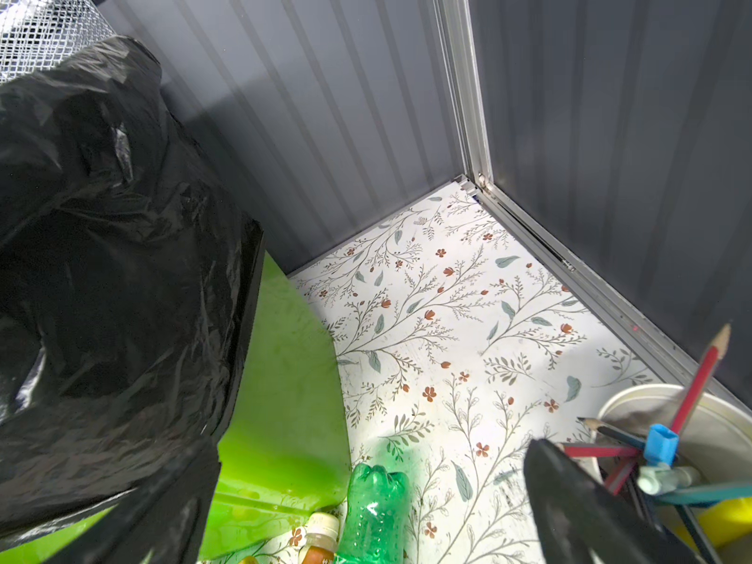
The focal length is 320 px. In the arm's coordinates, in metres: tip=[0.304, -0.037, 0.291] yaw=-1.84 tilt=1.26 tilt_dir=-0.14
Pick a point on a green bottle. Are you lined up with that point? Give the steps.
Green bottle: pixel (380, 490)
Where the gripper would land if it went straight down: (486, 549)
Error right in the image ≈ -0.081 m
Error up in the image ≈ 0.040 m
Image right, in the arm's axes = (cos(yaw), sin(yaw)) = (cos(-1.84), sin(-1.84)) = (-0.266, -0.964)
Image up, in the arm's axes = (-sin(yaw), cos(yaw)) = (0.964, -0.266)
Move = error right × image right + error up × image up = -0.081 × (-0.266, -0.964) + 0.040 × (0.964, -0.266) = (0.060, 0.067) m
Target = tip + move = (0.304, -0.037) + (0.060, 0.067) = (0.364, 0.030) m
Length of the move = √(0.060² + 0.067²) = 0.090 m
Lined up (within 0.02 m)? 0.090 ≥ 0.02, so no
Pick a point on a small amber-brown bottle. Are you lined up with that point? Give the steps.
Small amber-brown bottle: pixel (324, 523)
Where the gripper would land if it went straight down: (486, 549)
Error right in the image ≈ -0.150 m
Error up in the image ≈ 0.023 m
Image right, in the arm's axes = (cos(yaw), sin(yaw)) = (cos(-1.84), sin(-1.84)) = (-0.266, -0.964)
Image up, in the arm's axes = (-sin(yaw), cos(yaw)) = (0.964, -0.266)
Move = error right × image right + error up × image up = -0.150 × (-0.266, -0.964) + 0.023 × (0.964, -0.266) = (0.062, 0.138) m
Target = tip + move = (0.304, -0.037) + (0.062, 0.138) = (0.366, 0.101) m
Length of the move = √(0.062² + 0.138²) = 0.151 m
Lined up (within 0.02 m)? 0.151 ≥ 0.02, so no
